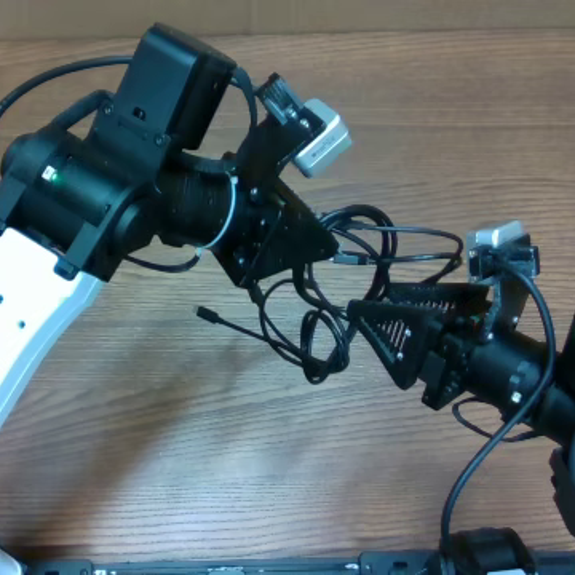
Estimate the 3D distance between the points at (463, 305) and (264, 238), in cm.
17.5
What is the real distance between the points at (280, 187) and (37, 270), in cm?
20.3
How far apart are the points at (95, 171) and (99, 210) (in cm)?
2.2
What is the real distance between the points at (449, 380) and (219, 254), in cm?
19.0
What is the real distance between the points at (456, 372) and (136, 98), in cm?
30.2
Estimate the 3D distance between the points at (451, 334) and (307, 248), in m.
0.12
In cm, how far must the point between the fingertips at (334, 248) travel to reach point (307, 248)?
2.4
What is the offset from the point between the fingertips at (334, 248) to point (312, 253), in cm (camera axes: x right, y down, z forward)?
-2.0, 0.4, -1.5
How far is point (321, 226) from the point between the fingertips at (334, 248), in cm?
3.6
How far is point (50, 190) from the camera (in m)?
0.39
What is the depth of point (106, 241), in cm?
39.5
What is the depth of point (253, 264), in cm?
49.0
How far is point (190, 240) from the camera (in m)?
0.50
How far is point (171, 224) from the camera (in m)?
0.48
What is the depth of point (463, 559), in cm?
68.0
